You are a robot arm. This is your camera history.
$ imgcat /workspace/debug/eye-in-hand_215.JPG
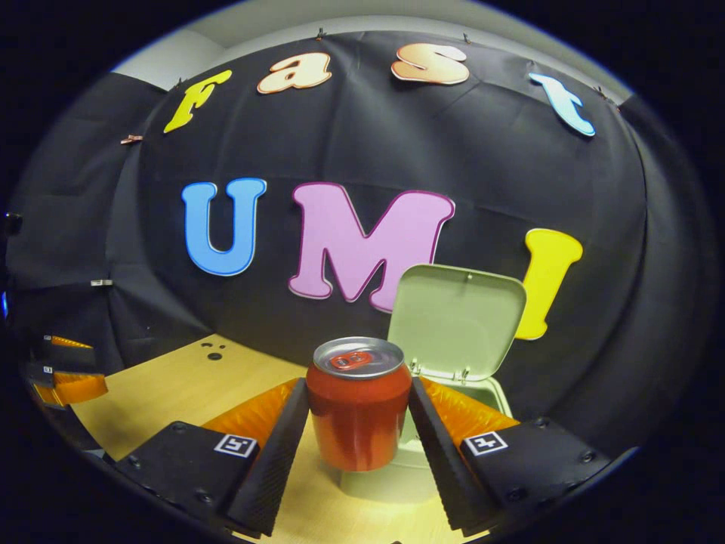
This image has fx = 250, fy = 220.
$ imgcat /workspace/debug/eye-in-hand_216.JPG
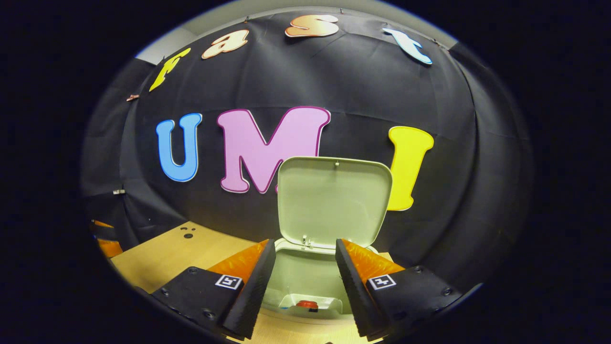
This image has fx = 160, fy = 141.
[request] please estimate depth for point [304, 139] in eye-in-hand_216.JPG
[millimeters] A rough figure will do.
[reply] approx. 401 mm
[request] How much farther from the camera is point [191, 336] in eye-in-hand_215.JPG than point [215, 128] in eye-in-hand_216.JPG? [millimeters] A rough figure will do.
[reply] 348 mm
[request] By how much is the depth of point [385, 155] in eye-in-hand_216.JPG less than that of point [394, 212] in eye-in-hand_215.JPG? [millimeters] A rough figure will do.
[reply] 103 mm
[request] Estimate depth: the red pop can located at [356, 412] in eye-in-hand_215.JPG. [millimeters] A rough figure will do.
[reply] approx. 99 mm
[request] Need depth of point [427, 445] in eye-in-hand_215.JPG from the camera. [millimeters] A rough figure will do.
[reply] approx. 75 mm
